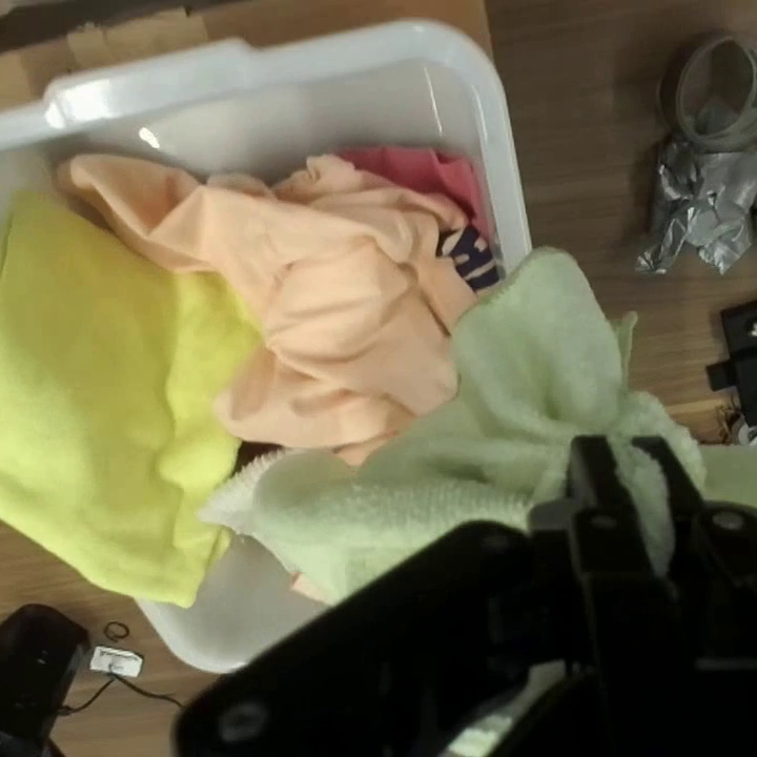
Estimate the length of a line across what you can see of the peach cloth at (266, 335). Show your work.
True size ≈ 13.0 cm
Endpoints: (266, 441), (267, 186)
Apparent size = √((267 − 266)² + (441 − 186)²) = 255 px
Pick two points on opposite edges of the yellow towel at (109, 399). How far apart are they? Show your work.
True size ≈ 16.0 cm
Endpoints: (54, 554), (158, 266)
Apparent size = √((158 − 54)² + (554 − 266)²) = 306 px
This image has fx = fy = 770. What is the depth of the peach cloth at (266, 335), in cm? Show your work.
Depth = focal length × true size / apparent size = 770 × 13.0 / 255 = 39.3 cm
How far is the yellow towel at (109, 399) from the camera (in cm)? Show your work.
Depth = focal length × true size / apparent size = 770 × 16.0 / 306 = 40.3 cm
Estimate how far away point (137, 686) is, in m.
1.081
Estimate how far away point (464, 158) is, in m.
0.392
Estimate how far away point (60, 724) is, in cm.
112.9
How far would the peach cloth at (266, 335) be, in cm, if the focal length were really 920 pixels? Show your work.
Depth = focal length × true size / apparent size = 920 × 13.0 / 255 = 46.9 cm
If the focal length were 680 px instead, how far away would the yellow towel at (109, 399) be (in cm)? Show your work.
Depth = focal length × true size / apparent size = 680 × 16.0 / 306 = 35.6 cm
